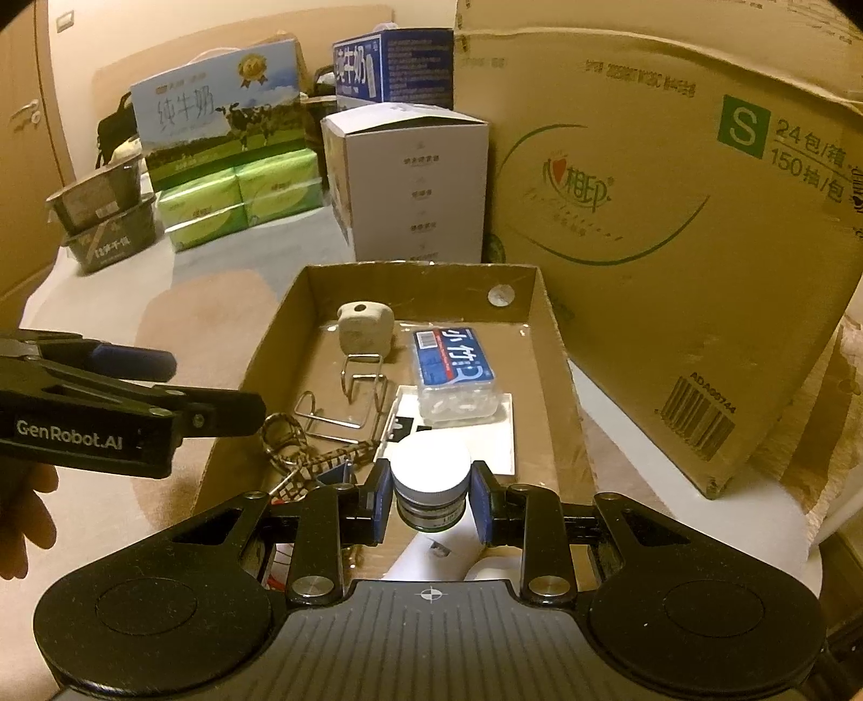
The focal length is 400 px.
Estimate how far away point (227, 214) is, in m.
0.532
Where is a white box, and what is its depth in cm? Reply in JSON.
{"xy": [405, 169], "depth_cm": 31.4}
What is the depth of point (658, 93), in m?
0.163
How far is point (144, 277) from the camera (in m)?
0.484
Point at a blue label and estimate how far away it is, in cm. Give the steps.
Location: (451, 356)
Edge pixels: (419, 359), (483, 353)
Span in pixels = √((483 − 419)² + (359 − 353)²) = 64 px
Real span ≈ 4.7 cm
Distance = focal length × real span / span in pixels = 400 × 4.7 / 64 = 29.4 cm
